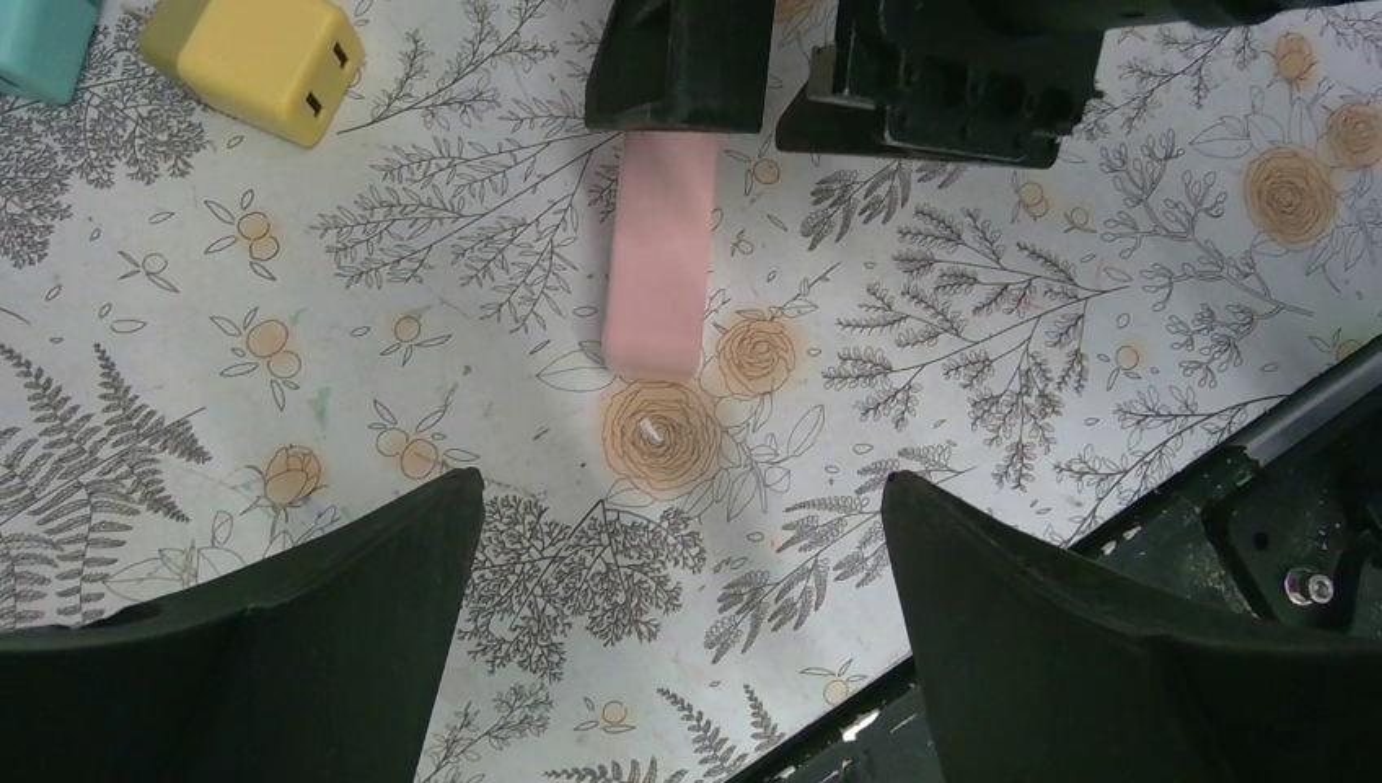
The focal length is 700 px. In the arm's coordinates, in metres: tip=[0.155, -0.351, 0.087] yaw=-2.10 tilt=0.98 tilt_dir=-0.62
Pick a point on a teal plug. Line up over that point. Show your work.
Teal plug: pixel (44, 36)
Going straight down, the gripper lands at: (653, 481)
Gap right in the image ~ -0.181 m
Gap up in the image ~ 0.128 m
Image right, in the arm's axes = (cos(yaw), sin(yaw)) = (cos(-2.10), sin(-2.10)) = (-0.505, -0.863)
Image up, in the arm's axes = (-sin(yaw), cos(yaw)) = (0.863, -0.505)
Move = gap right * image right + gap up * image up = -0.181 * (-0.505, -0.863) + 0.128 * (0.863, -0.505) = (0.202, 0.092) m
New position = tip + move = (0.155, -0.351) + (0.202, 0.092) = (0.357, -0.259) m
Distance to move = sqrt(0.202**2 + 0.092**2) = 0.222 m
Already lined up (within 0.02 m)? 0.222 >= 0.02, so no
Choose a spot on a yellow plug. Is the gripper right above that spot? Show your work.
Yellow plug: pixel (266, 56)
Going straight down, the gripper lands at: (653, 481)
Gap right in the image ~ -0.116 m
Gap up in the image ~ 0.122 m
Image right, in the arm's axes = (cos(yaw), sin(yaw)) = (cos(-2.10), sin(-2.10)) = (-0.505, -0.863)
Image up, in the arm's axes = (-sin(yaw), cos(yaw)) = (0.863, -0.505)
Move = gap right * image right + gap up * image up = -0.116 * (-0.505, -0.863) + 0.122 * (0.863, -0.505) = (0.164, 0.038) m
New position = tip + move = (0.155, -0.351) + (0.164, 0.038) = (0.319, -0.313) m
Distance to move = sqrt(0.164**2 + 0.038**2) = 0.168 m
Lined up (within 0.02 m)? 0.168 >= 0.02, so no
